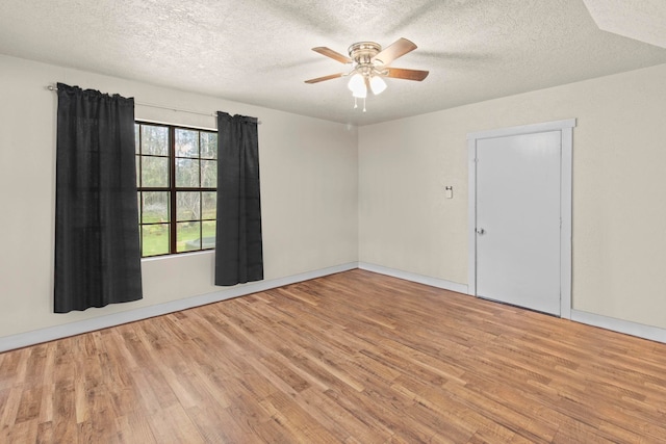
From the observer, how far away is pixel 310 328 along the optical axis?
3500 millimetres

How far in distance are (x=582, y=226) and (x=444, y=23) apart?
2695 mm

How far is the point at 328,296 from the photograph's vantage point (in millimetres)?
4535

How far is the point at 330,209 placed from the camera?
5.67m

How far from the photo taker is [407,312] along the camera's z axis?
395 cm

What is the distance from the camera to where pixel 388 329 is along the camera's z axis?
3.47 metres

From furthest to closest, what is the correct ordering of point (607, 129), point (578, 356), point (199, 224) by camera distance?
point (199, 224) → point (607, 129) → point (578, 356)

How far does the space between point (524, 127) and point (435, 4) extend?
8.17 ft

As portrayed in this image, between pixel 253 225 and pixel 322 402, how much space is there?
275 centimetres

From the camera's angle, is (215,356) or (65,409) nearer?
(65,409)

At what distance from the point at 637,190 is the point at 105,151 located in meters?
5.20

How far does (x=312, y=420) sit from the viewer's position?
206 cm

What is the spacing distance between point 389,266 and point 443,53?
355 centimetres

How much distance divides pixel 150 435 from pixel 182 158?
9.88 feet

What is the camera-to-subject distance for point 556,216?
12.4 feet

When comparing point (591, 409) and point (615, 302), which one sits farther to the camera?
point (615, 302)

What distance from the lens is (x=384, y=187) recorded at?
5.67m

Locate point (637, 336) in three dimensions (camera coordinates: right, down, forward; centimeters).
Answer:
(295, 111, 327)

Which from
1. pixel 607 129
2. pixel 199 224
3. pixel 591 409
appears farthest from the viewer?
pixel 199 224

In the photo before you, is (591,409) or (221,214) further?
(221,214)

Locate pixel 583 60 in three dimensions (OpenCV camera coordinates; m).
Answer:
(2.21, -1.43, 2.99)

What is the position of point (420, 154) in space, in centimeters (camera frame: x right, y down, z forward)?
(133, -102, 510)

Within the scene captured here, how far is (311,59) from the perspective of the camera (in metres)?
2.98
